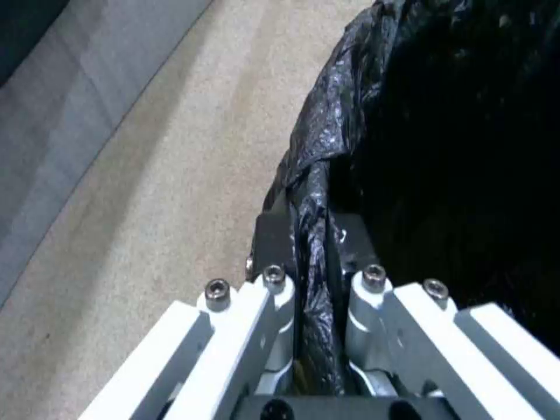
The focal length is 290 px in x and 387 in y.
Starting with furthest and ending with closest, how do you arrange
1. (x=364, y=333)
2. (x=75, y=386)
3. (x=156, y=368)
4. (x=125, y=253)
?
1. (x=125, y=253)
2. (x=75, y=386)
3. (x=364, y=333)
4. (x=156, y=368)

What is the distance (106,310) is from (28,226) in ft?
0.527

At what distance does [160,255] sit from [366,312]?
0.403 meters

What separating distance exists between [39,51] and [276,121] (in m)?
0.348

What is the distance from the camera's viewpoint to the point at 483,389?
0.055 m

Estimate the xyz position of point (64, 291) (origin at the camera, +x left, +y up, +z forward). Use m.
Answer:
(0.319, -0.093, 0.417)

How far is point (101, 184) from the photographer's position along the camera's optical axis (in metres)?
0.488

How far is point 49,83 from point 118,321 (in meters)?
0.275

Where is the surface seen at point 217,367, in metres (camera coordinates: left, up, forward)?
(0.014, -0.026, 0.063)

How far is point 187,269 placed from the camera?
417 millimetres

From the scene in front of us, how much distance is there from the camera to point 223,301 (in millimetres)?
84

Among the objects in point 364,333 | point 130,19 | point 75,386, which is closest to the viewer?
point 364,333

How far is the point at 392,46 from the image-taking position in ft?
0.471

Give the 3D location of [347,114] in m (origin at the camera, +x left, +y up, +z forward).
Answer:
(-0.032, 0.033, 0.134)

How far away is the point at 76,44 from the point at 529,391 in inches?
22.06

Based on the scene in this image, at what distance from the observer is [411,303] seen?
7.4cm

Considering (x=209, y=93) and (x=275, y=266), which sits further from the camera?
(x=209, y=93)

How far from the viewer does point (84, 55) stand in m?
0.444

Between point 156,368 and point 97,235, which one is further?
point 97,235

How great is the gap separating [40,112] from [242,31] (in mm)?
391

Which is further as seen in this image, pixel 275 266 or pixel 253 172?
pixel 253 172

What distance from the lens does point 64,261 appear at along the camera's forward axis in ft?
1.432

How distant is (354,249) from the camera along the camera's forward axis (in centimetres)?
10.0
